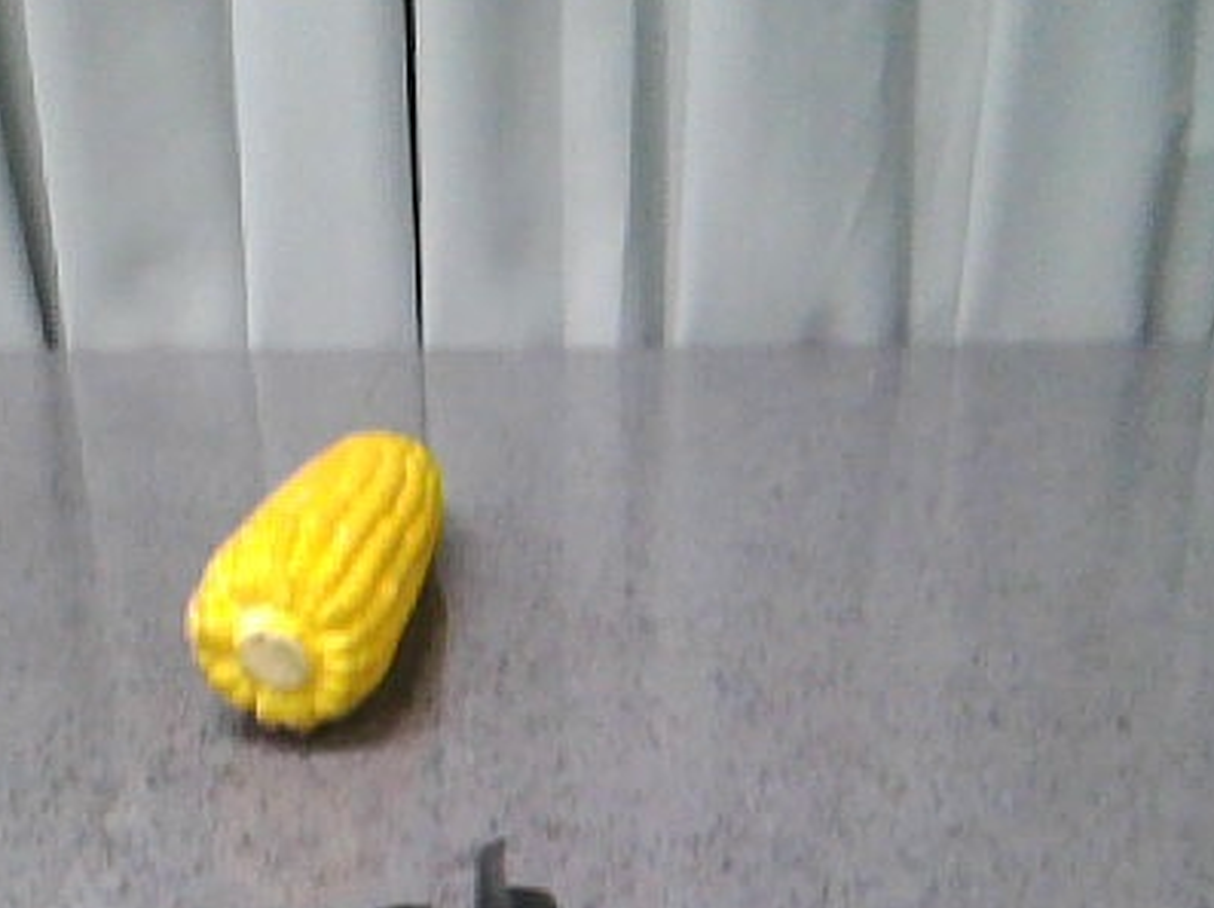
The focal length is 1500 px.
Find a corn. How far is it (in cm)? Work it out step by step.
Location: (304, 603)
Endpoints: (238, 531), (407, 615)
Span in pixels = √((407 − 238)² + (615 − 531)²) = 189 px
Real span ≈ 4.9 cm
Distance from the camera = focal length × real span / span in pixels = 1500 × 4.9 / 189 = 38.9 cm
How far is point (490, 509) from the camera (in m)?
0.54
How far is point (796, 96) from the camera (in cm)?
71.2
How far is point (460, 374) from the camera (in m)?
0.73
